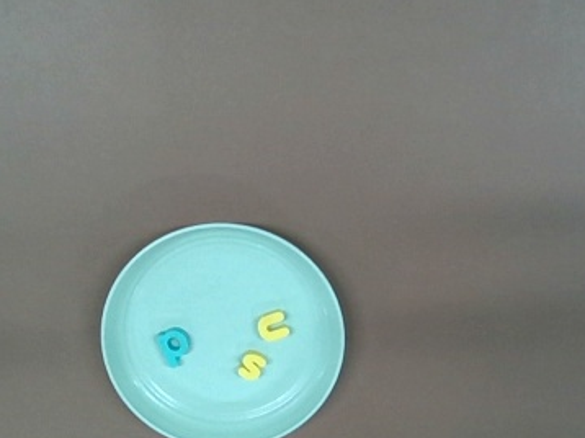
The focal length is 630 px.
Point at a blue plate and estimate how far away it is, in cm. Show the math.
Location: (214, 376)
Endpoints: (102, 336), (343, 336)
Size in pixels = 343 - 102 = 241 px
True size: about 19.6 cm
Distance = focal length * true size / size in pixels = 630 * 19.6 / 241 = 51.2 cm
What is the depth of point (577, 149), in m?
0.496
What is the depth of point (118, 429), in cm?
56.4
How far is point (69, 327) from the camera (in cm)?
53.6
